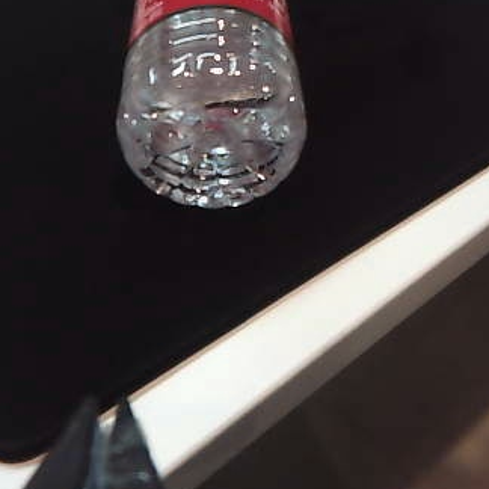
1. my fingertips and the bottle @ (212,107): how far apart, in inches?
About 5.3 inches.
